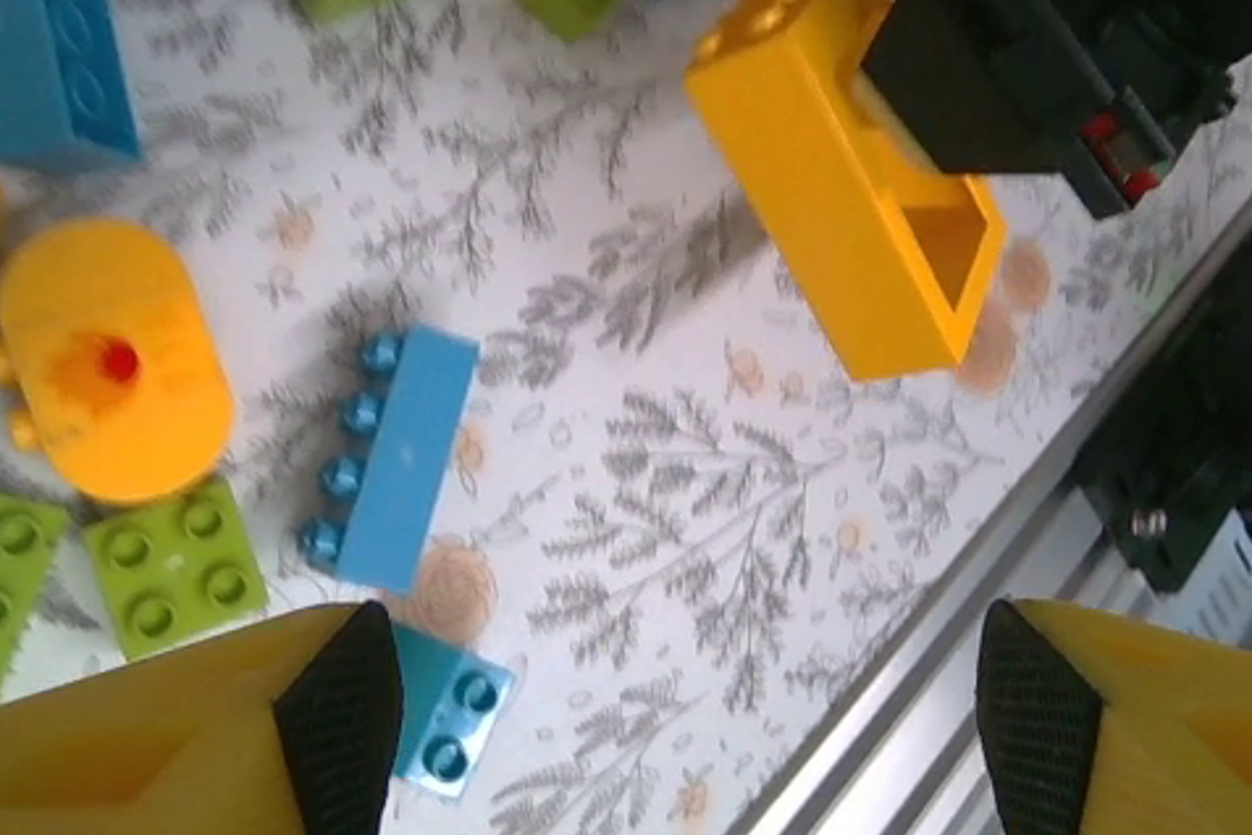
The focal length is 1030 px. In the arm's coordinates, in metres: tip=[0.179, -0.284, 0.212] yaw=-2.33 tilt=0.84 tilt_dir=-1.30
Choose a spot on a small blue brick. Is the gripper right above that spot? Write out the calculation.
Small blue brick: at (447, 715)
Spot straight below the gripper: (317, 577)
Error right in the image ≈ 0.032 m
Error up in the image ≈ -0.033 m
Image right, in the arm's axes = (cos(yaw), sin(yaw)) = (cos(-2.33), sin(-2.33)) = (-0.688, -0.725)
Image up, in the arm's axes = (-sin(yaw), cos(yaw)) = (0.725, -0.688)
Move = error right · image right + error up · image up = 0.032 · (-0.688, -0.725) + (-0.033) · (0.725, -0.688) = (-0.046, 0.000) m
Target = tip + move = (0.179, -0.284) + (-0.046, 0.000) = (0.133, -0.284) m
Length of the move = √((-0.046)² + 0.000²) = 0.046 m
Lined up (within 0.02 m)? 0.046 ≥ 0.02, so no
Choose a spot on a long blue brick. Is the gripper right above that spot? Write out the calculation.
Long blue brick: at (392, 452)
Spot straight below the gripper: (317, 577)
Error right in the image ≈ 0.014 m
Error up in the image ≈ 0.029 m
Image right, in the arm's axes = (cos(yaw), sin(yaw)) = (cos(-2.33), sin(-2.33)) = (-0.688, -0.725)
Image up, in the arm's axes = (-sin(yaw), cos(yaw)) = (0.725, -0.688)
Move = error right · image right + error up · image up = 0.014 · (-0.688, -0.725) + 0.029 · (0.725, -0.688) = (0.011, -0.030) m
Target = tip + move = (0.179, -0.284) + (0.011, -0.030) = (0.190, -0.314) m
Length of the move = √(0.011² + (-0.030)²) = 0.032 m
Lined up (within 0.02 m)? 0.032 ≥ 0.02, so no
